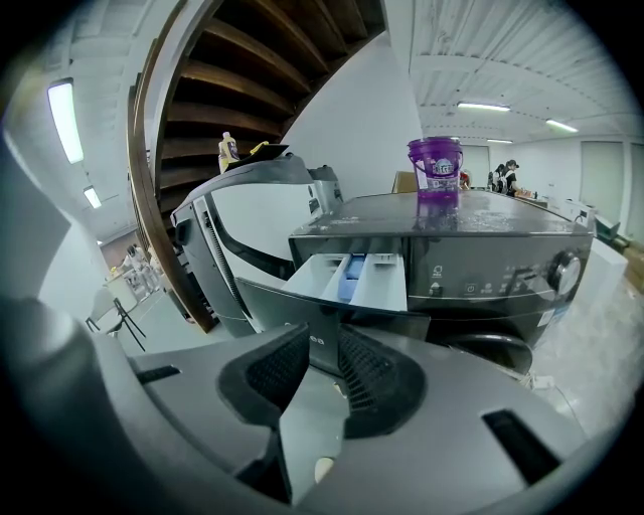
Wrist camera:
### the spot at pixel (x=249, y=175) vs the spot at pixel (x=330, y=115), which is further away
The spot at pixel (x=330, y=115)

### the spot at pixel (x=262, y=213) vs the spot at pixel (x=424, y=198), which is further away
The spot at pixel (x=262, y=213)

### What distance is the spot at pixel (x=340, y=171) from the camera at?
1.41 m

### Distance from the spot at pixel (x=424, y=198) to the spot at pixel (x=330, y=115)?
1.48 m

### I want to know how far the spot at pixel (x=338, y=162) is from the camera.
1.38 m

